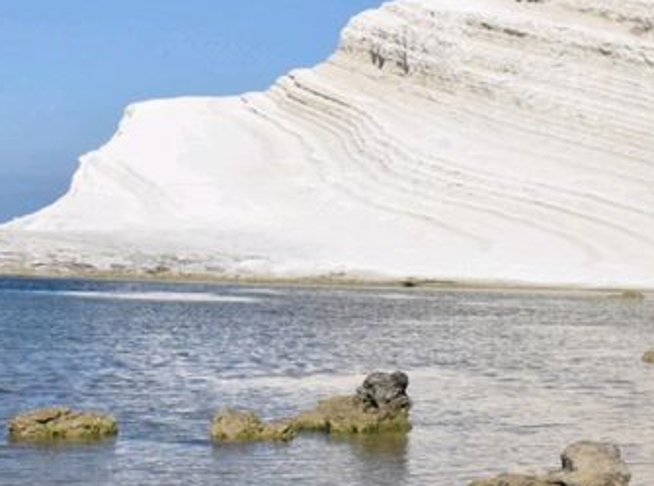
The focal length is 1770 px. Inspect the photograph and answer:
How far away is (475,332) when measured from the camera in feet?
97.8

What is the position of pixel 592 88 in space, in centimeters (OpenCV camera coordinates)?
(827, -480, 5477)

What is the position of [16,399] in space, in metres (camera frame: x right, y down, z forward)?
(-3.25, 1.63, 18.63)

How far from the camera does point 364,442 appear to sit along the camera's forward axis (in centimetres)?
1587

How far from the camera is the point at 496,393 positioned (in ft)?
66.1

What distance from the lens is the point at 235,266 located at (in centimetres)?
4652

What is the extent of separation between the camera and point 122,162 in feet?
183

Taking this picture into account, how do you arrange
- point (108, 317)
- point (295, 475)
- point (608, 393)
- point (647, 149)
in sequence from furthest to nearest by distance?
point (647, 149) → point (108, 317) → point (608, 393) → point (295, 475)

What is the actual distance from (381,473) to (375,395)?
105 inches

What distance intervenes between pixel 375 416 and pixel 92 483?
3955 millimetres

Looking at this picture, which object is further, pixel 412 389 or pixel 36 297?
pixel 36 297

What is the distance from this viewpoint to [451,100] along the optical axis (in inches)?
2185

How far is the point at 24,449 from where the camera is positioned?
1467cm

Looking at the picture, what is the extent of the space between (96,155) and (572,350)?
33.1 m

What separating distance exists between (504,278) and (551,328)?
1490cm

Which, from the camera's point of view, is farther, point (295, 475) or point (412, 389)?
point (412, 389)

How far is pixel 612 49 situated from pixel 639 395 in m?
36.1

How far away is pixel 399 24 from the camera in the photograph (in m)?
58.2

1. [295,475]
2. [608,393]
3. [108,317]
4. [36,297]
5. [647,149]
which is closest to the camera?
[295,475]

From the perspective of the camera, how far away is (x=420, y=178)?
168 ft

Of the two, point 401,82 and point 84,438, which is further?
point 401,82

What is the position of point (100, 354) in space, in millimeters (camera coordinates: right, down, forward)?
(-3126, 1534, 24548)

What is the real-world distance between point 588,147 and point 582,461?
4155 centimetres
